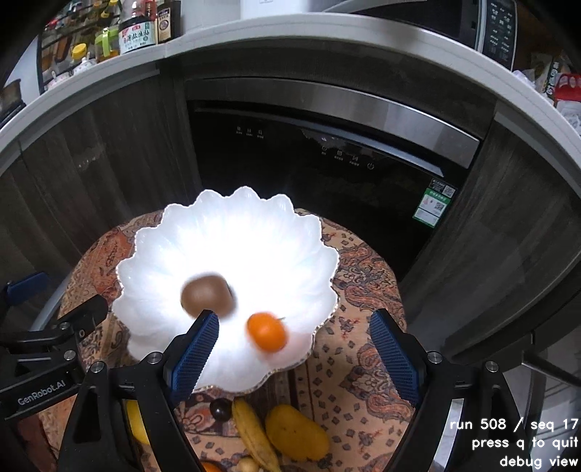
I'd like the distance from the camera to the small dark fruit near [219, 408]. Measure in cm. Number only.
18.5
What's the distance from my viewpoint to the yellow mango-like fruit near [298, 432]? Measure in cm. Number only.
16.6
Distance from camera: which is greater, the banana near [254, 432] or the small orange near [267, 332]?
small orange
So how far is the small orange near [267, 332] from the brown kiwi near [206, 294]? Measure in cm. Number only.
9.0
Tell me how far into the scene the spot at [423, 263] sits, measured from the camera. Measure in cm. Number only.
40.4
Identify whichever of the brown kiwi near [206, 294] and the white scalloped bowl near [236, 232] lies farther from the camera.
white scalloped bowl
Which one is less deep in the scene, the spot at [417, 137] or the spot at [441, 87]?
spot at [441, 87]
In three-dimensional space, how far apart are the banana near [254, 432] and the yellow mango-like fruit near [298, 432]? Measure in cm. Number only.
4.5
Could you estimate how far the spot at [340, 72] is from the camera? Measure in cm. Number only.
24.4
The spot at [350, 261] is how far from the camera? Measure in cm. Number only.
34.1
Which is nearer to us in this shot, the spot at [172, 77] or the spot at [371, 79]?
spot at [371, 79]
